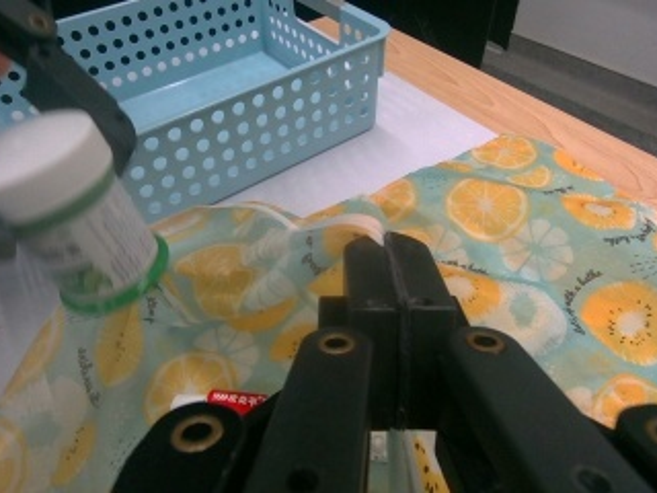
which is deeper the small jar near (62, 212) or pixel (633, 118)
pixel (633, 118)
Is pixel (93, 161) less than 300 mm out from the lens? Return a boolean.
true
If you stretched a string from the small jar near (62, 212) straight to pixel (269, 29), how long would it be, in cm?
40.4
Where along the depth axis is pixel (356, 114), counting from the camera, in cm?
35.7
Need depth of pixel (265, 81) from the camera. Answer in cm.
29.2
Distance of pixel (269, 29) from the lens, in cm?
46.7
